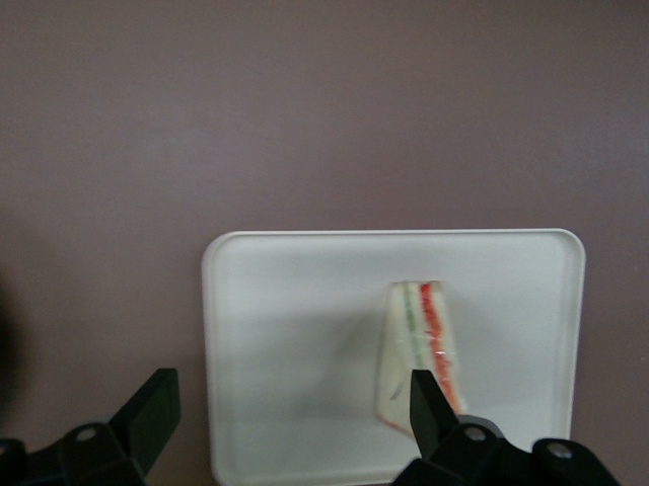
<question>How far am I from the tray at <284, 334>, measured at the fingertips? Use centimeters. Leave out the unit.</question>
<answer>22.5</answer>
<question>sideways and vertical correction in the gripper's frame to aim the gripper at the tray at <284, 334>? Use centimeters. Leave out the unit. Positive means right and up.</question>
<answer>(-2.8, -6.8)</answer>
